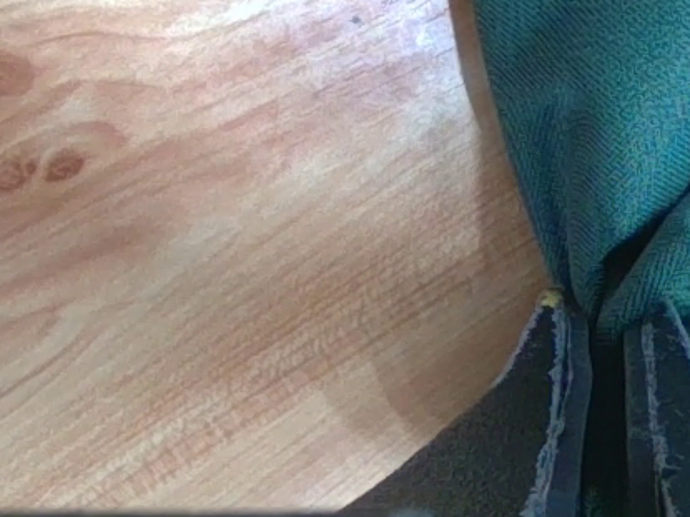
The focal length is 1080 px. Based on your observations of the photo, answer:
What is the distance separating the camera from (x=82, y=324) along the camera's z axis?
0.437 feet

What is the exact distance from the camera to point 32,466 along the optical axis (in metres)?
0.14

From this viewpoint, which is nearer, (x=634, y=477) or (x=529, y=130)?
(x=634, y=477)

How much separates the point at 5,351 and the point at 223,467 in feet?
0.10

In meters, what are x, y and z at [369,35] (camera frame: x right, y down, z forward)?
(0.003, -0.027, 0.131)

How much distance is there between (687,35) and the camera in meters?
0.12

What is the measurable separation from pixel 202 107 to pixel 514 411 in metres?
0.05

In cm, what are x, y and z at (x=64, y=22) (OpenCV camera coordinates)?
(-2.8, -2.5, 12.1)

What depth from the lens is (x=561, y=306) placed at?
0.442 ft

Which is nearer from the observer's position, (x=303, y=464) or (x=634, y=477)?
(x=634, y=477)

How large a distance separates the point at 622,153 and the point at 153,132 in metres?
0.05

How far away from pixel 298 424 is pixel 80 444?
0.03m

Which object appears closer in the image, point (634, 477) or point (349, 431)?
point (634, 477)

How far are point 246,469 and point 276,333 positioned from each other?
0.02 meters

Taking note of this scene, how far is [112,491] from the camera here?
142 mm

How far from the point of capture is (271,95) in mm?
130

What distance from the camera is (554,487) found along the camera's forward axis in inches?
3.29

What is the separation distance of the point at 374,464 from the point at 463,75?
5.4cm

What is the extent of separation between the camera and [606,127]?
0.13 metres

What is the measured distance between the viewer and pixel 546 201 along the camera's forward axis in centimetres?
13.9

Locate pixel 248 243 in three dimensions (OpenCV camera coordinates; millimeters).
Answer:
(-11, -2, 136)
